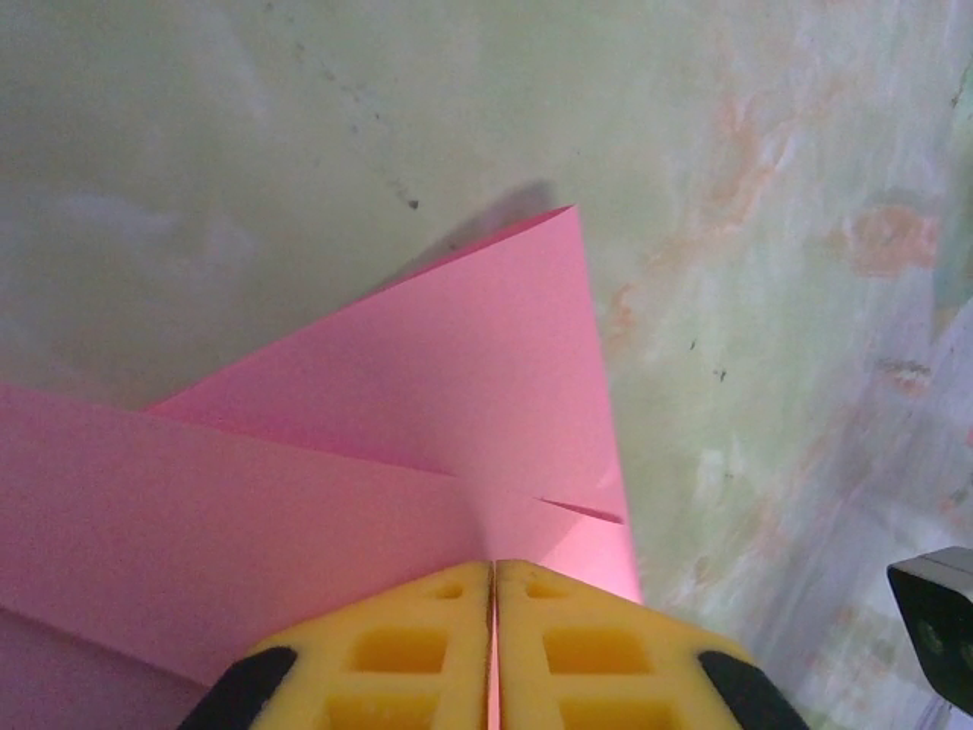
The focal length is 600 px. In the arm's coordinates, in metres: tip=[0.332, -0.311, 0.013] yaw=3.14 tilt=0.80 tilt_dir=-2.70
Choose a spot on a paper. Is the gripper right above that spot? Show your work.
Paper: at (426, 379)
Going straight down, the gripper lands at: (493, 551)
Offset right in the image ≈ -0.014 m
Offset up in the image ≈ 0.030 m
Image right, in the arm's axes = (cos(yaw), sin(yaw)) = (cos(3.14), sin(3.14)) = (-1.000, 0.002)
Image up, in the arm's axes = (-sin(yaw), cos(yaw)) = (-0.002, -1.000)
Move = offset right * image right + offset up * image up = -0.014 * (-1.000, 0.002) + 0.030 * (-0.002, -1.000) = (0.014, -0.030) m
New position = tip + move = (0.332, -0.311) + (0.014, -0.030) = (0.346, -0.341) m
Distance to move = sqrt(0.014^2 + (-0.030)^2) = 0.033 m
Lined up (within 0.02 m)? 0.033 >= 0.02, so no
